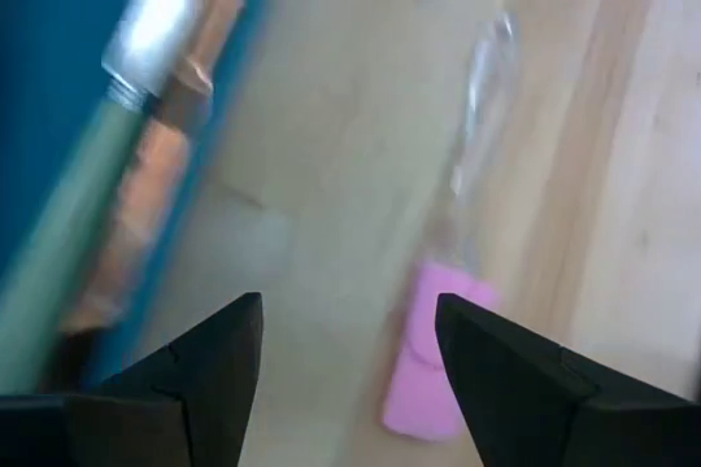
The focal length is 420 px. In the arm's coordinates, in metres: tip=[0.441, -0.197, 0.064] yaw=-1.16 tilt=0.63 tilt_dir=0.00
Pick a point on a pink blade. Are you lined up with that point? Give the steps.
Pink blade: at (429, 376)
Spot straight below the gripper: (303, 318)
Error right in the image ≈ 0.050 m
Error up in the image ≈ -0.023 m
Image right, in the arm's axes = (cos(yaw), sin(yaw)) = (cos(-1.16), sin(-1.16)) = (0.399, -0.917)
Image up, in the arm's axes = (-sin(yaw), cos(yaw)) = (0.917, 0.399)
Move = error right × image right + error up × image up = 0.050 × (0.399, -0.917) + (-0.023) × (0.917, 0.399) = (-0.001, -0.055) m
Goal = tip + move = (0.441, -0.197) + (-0.001, -0.055) = (0.440, -0.252) m
Distance to move = √((-0.001)² + (-0.055)²) = 0.055 m
Lined up (within 0.02 m)? 0.055 ≥ 0.02, so no
